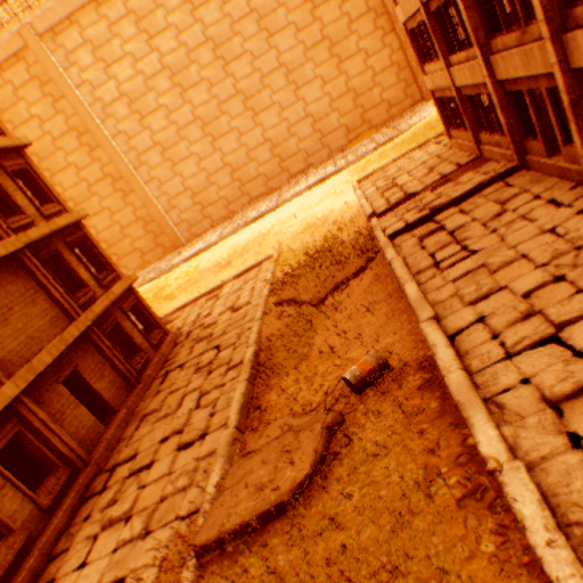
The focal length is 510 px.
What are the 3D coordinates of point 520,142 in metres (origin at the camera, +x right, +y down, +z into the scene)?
(7.41, -4.71, 16.33)

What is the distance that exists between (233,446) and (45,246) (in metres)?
12.3

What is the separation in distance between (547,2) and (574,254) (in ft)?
17.1

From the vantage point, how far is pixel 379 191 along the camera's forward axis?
26.1m

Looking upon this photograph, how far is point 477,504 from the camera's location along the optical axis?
216 inches

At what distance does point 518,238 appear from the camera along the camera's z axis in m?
11.9

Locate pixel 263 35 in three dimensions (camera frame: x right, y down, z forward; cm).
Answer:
(-161, -1918, 4376)

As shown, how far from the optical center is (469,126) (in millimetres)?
20996

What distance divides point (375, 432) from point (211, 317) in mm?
17138

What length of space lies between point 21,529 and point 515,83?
1735 cm

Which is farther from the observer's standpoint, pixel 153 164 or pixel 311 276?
pixel 153 164

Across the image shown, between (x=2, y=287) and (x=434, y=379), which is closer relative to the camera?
(x=434, y=379)

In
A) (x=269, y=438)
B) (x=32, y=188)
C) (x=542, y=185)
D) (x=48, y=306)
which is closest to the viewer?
(x=269, y=438)

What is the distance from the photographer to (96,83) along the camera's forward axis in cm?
4558

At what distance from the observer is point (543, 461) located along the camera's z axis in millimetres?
5663

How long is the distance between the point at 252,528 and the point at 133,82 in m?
43.7

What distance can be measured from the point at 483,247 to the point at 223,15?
123 ft

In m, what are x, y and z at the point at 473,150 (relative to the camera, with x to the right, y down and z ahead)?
(7.99, -5.96, 22.22)

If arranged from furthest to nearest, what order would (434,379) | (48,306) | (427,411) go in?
(48,306) > (434,379) > (427,411)

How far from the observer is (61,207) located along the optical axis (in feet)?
74.5

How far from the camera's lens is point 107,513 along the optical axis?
12.6m

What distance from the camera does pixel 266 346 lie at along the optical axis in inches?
656

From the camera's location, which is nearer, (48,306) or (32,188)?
(48,306)
